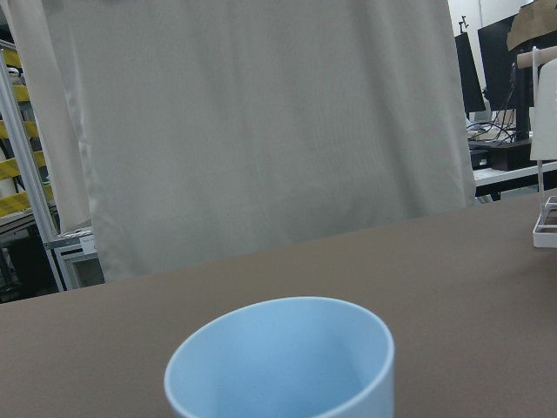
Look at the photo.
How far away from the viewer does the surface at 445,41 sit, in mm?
1022 millimetres
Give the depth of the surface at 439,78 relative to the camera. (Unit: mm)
1028 millimetres
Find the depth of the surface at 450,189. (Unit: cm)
107.8 centimetres
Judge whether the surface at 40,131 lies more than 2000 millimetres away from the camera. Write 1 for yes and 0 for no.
0
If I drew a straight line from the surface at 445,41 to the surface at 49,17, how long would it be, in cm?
100.6 centimetres
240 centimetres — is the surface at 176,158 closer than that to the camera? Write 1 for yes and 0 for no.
1
